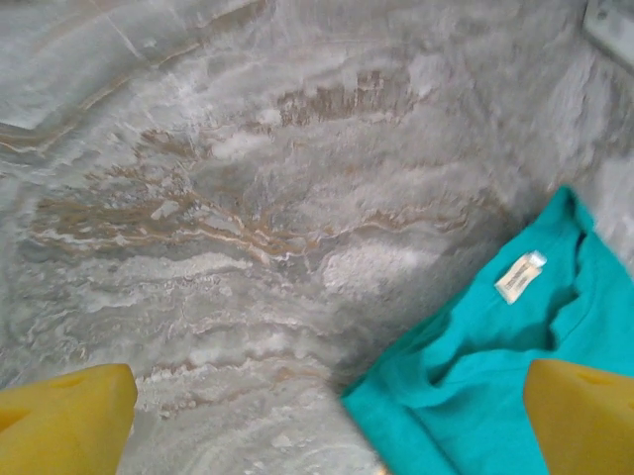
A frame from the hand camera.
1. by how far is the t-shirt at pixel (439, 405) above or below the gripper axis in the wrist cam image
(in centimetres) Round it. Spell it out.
eleven centimetres down
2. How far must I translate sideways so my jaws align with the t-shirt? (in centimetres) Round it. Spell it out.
seven centimetres to the right
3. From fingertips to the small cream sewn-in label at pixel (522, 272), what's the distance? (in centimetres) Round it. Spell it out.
twenty-one centimetres
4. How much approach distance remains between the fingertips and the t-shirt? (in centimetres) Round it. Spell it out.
nine centimetres
